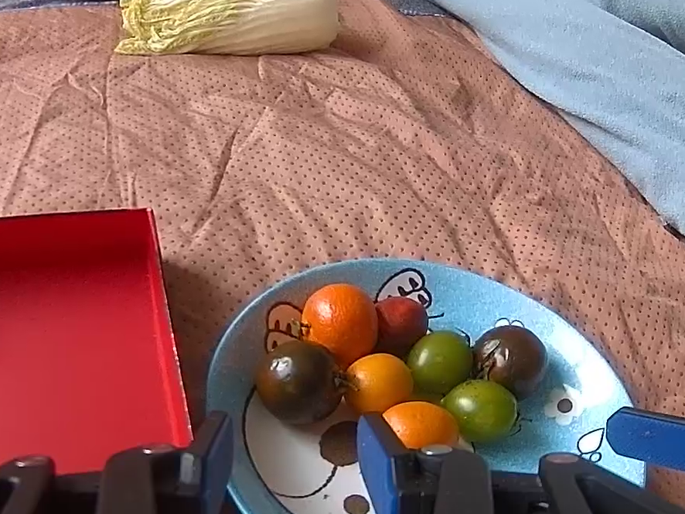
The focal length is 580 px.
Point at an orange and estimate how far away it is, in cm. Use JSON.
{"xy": [339, 316], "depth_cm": 26.0}
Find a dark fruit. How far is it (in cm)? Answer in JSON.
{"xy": [300, 383], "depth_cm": 23.8}
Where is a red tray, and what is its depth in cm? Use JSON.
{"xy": [8, 323], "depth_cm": 26.0}
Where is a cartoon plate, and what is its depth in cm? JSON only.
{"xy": [295, 481], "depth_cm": 22.9}
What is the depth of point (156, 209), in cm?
34.0
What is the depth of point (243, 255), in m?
0.32
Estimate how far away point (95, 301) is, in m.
0.28
